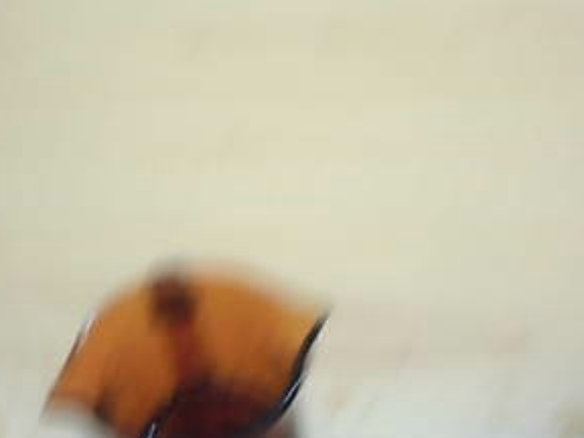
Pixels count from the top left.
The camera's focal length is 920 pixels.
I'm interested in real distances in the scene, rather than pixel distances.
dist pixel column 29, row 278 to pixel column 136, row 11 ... 19 cm
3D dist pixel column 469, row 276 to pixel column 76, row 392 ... 15 cm
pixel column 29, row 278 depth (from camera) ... 33 cm
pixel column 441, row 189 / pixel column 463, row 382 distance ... 9 cm
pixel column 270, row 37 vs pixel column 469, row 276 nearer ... pixel column 469, row 276
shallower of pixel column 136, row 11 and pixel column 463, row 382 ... pixel column 463, row 382
